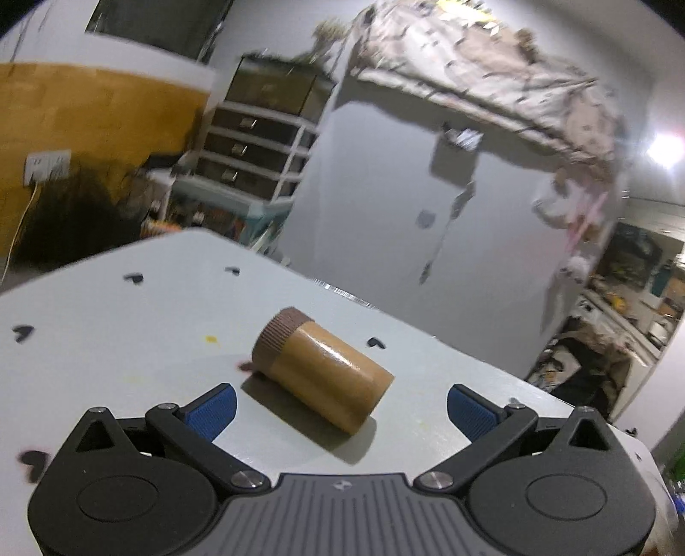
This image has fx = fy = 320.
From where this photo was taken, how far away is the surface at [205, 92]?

I'd estimate 100.1 centimeters.

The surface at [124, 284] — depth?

Close to 35.0 centimeters.

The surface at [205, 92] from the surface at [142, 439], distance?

I get 141.2 centimeters.

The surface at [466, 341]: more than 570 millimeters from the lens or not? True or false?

true

